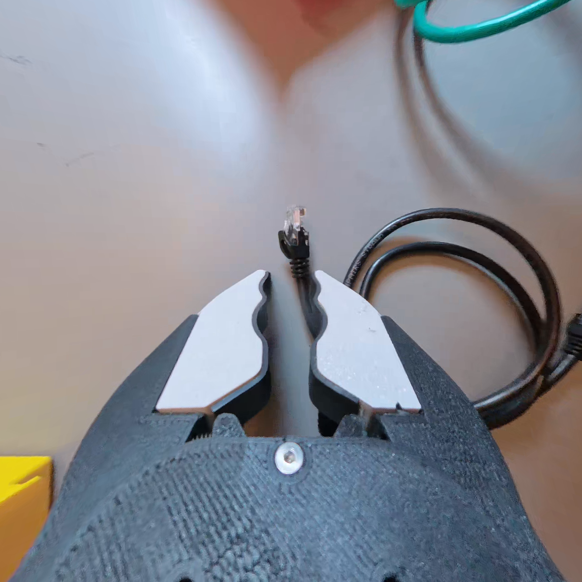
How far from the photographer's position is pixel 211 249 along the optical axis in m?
0.147

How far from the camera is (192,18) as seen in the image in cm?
15.0

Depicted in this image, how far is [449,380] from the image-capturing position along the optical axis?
71 mm

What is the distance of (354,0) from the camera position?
0.154 m

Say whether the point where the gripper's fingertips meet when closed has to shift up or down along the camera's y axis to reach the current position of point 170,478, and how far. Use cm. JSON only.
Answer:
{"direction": "down", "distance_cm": 4.5}

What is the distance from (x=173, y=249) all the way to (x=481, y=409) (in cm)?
19.8

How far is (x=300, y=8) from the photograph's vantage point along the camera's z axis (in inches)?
6.02

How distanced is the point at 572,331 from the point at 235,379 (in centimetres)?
19.9

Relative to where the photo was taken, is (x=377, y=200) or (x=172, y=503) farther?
(x=377, y=200)

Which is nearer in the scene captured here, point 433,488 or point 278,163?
point 433,488

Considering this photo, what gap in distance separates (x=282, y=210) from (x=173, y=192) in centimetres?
6.7

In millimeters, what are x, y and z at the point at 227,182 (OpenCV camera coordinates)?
(-38, -66, 148)

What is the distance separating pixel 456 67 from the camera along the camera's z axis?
15.5 centimetres

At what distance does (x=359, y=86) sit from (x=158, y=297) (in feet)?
0.588

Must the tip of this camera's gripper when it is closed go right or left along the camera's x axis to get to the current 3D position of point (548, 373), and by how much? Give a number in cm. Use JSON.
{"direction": "right", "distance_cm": 15.2}

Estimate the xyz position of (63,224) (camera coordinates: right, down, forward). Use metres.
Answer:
(-0.134, -0.039, 0.144)

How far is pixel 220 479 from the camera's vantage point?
0.153 feet

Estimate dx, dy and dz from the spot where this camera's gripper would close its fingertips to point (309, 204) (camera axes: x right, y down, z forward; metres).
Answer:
(0.012, -0.044, 0.005)

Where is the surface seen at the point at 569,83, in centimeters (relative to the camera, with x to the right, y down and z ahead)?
(17.8, -13.3, 15.6)

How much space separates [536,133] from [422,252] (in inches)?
4.18

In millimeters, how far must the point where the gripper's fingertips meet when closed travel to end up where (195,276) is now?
57

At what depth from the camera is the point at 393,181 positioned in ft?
0.496

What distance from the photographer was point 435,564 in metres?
0.038

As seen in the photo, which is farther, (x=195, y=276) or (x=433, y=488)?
(x=195, y=276)

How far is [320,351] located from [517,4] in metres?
0.258
